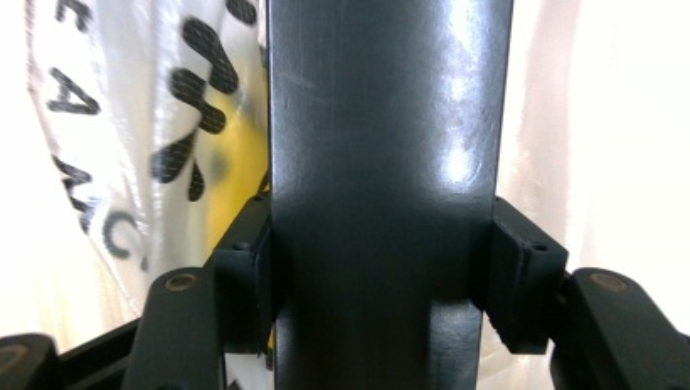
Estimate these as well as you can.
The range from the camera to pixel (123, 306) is 6 in.
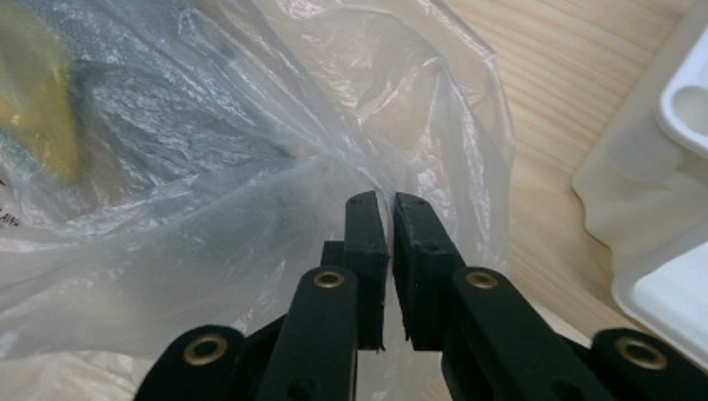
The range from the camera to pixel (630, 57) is 8 in.
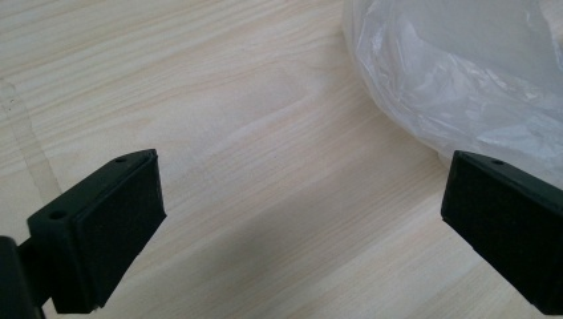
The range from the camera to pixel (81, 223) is 2 in.
